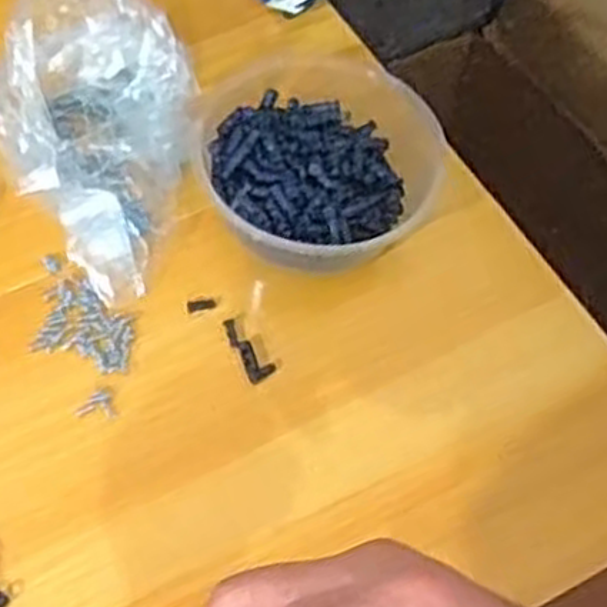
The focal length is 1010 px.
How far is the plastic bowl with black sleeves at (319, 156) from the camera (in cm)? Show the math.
Edge pixels: (198, 163), (444, 163)
Actual span ≈ 14.8 cm
Span in the image = 444 - 198 = 246 px
Depth = focal length × actual span / span in the image = 1010 × 14.8 / 246 = 60.8 cm
